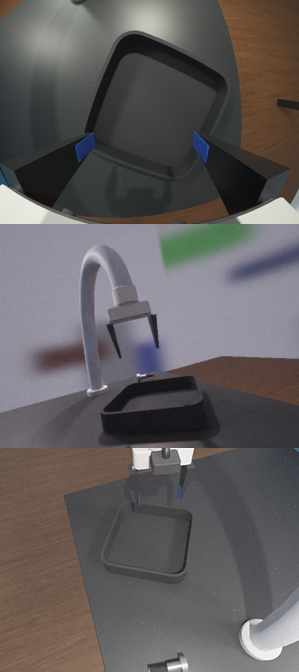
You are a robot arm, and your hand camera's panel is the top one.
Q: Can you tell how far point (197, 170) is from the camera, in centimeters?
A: 32.1
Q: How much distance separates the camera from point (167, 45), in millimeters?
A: 222
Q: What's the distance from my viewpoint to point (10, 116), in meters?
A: 0.274
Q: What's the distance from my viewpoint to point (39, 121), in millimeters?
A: 282
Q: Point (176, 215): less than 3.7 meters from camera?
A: yes
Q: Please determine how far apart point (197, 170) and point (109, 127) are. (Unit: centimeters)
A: 25.2
